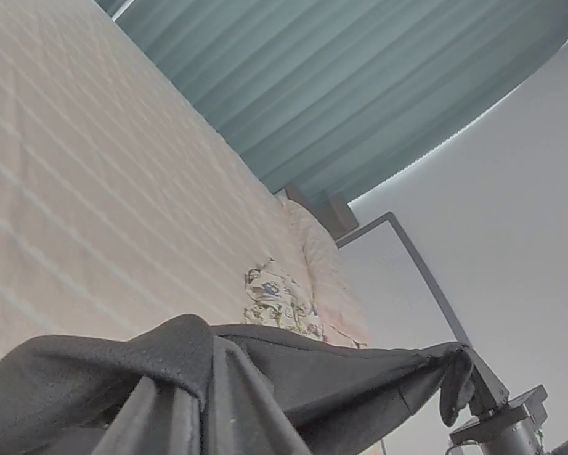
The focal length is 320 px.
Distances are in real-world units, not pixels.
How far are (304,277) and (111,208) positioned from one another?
881 millimetres

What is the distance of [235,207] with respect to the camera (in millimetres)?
1106

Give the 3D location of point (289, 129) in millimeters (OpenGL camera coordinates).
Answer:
(43, 565, -1823)

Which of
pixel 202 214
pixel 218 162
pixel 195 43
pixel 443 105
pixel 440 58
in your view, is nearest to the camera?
pixel 202 214

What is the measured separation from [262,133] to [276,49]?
0.487 meters

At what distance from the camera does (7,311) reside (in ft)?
0.929

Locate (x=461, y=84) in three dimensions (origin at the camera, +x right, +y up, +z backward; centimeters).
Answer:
(113.6, 82.0, -180.0)

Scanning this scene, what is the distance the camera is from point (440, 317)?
1.332m

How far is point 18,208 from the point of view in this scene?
1.153 feet

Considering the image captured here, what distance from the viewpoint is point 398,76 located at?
67.52 inches

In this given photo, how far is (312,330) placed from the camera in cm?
84.2

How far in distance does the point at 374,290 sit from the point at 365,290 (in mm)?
48

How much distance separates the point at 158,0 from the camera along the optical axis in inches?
49.54

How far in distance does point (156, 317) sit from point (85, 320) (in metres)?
0.145

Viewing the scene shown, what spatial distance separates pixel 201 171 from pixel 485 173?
1.519 meters

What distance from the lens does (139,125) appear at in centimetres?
79.4

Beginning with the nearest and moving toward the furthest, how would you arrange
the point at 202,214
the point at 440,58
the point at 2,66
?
1. the point at 2,66
2. the point at 202,214
3. the point at 440,58

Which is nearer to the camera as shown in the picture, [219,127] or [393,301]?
[393,301]

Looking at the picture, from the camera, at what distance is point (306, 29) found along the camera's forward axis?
58.40 inches

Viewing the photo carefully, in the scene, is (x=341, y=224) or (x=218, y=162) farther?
(x=341, y=224)

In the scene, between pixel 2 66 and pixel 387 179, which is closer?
pixel 2 66

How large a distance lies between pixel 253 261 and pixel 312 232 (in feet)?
1.923

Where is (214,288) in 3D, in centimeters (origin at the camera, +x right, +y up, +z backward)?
(-15.7, -14.4, -73.1)
